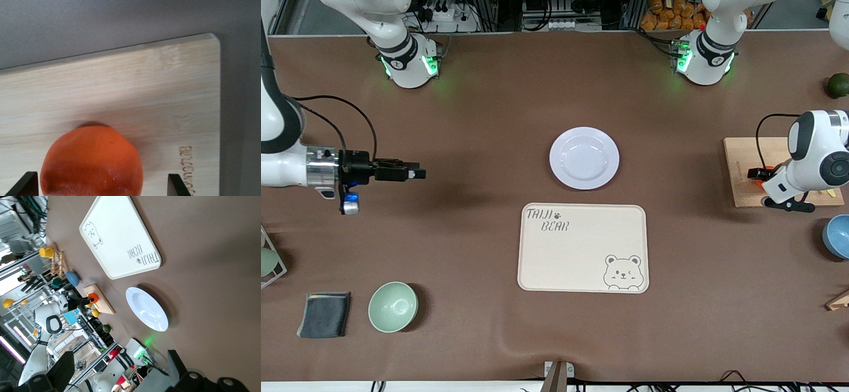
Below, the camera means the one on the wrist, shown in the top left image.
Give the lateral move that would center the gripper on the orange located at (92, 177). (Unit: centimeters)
left by 0.5
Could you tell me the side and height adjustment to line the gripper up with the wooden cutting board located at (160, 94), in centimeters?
right by 4.2, up by 6.8
